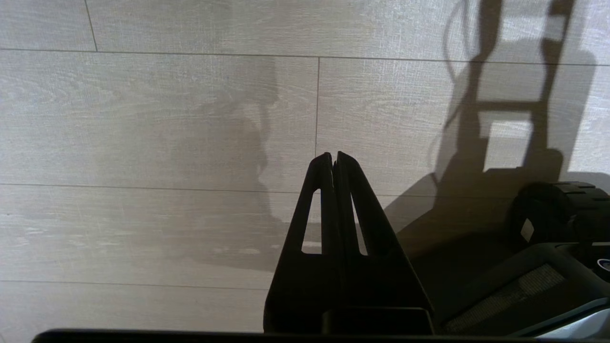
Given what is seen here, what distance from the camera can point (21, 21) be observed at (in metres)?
0.384

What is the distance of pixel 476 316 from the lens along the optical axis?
0.981 feet

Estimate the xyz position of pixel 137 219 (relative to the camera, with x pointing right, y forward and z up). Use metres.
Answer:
(-0.275, 0.500, -0.074)

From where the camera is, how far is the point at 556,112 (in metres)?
0.414

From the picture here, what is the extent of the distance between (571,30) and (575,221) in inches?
8.97

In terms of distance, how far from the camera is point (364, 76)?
1.315 ft

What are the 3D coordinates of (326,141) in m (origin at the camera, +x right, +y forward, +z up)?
(0.027, 0.437, 0.046)

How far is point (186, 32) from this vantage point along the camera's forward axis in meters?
0.384

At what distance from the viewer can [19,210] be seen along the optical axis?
0.501 meters

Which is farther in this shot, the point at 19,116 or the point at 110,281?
the point at 110,281

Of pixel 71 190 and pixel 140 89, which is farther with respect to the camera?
pixel 71 190

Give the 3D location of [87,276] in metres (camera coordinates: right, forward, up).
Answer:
(-0.398, 0.555, -0.185)

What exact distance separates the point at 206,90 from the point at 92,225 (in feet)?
1.023

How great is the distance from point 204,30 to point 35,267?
1.730 feet

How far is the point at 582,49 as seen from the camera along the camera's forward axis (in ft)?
1.252

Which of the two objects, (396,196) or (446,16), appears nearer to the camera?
(446,16)

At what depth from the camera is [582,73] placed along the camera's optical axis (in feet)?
1.287

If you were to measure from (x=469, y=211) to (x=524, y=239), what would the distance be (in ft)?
0.259

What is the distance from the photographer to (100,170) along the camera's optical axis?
1.529 feet

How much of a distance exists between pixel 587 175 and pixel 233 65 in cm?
52.4

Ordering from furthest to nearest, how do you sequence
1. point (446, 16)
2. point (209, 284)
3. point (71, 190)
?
point (209, 284)
point (71, 190)
point (446, 16)

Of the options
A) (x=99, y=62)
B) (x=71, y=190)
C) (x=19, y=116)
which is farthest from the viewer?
(x=71, y=190)

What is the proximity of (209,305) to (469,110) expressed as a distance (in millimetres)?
540
